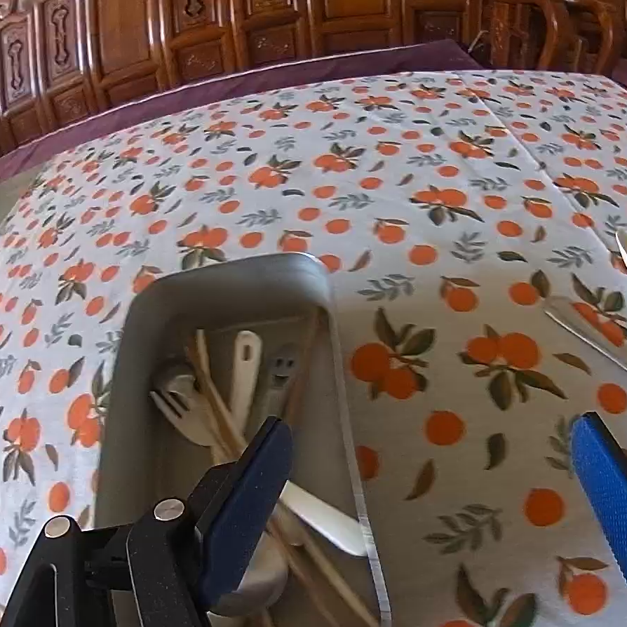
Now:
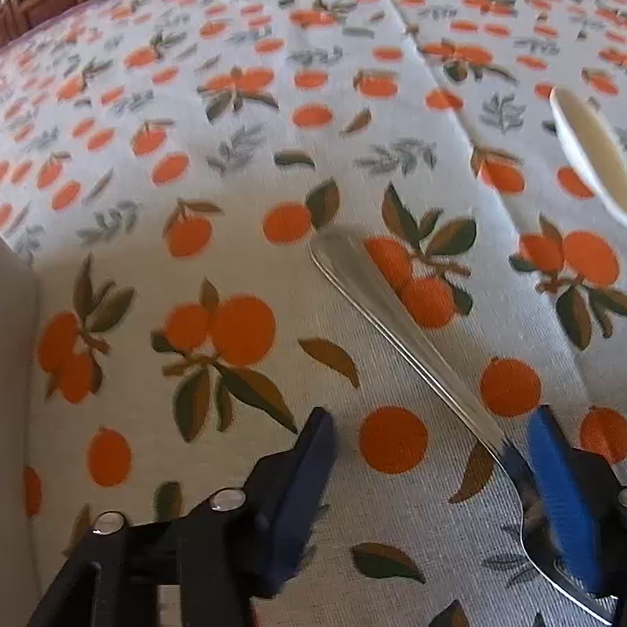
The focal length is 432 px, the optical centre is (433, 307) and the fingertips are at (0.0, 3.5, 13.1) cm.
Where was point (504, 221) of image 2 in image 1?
out of view
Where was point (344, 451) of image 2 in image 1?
[592, 405]
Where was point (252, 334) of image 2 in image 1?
[526, 352]
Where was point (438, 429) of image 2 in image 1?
out of view
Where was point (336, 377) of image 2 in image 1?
[579, 371]
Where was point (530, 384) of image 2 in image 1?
out of view
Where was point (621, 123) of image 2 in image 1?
out of view
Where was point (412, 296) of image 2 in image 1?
[603, 330]
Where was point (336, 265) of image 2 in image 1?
[560, 316]
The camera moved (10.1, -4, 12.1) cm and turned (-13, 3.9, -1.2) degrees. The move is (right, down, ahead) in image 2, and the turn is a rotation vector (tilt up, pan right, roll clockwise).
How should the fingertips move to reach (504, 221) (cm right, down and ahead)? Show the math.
In image 1: out of view, so can't triangulate
Depth by eye ≈ 17.2 cm
Right of the camera = (x − centre x) × depth / focal length = (504 − 433) × 17.2 / 432 = 2.8 cm
Down from the camera = (y − centre y) × depth / focal length = (221 − 307) × 17.2 / 432 = -3.4 cm
From the fingertips = (right, down, depth) − fingertips = (2.8, -3.4, 17.2) − (0.0, 3.5, 13.1) = (2.8, -6.9, 4.1) cm
Would closing now pinch that exact spot? no
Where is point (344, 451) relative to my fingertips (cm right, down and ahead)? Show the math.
In image 1: (592, 405)
Lens distortion: too large to triangulate
Depth by eye ≈ 12.3 cm
Right of the camera ≈ -2.7 cm
Down from the camera ≈ 4.3 cm
From the fingertips = (right, down, depth) − fingertips = (-2.7, 4.3, 12.3) − (0.0, 3.5, 13.1) = (-2.7, 0.8, -0.8) cm
Would closing now pinch that exact spot? maybe
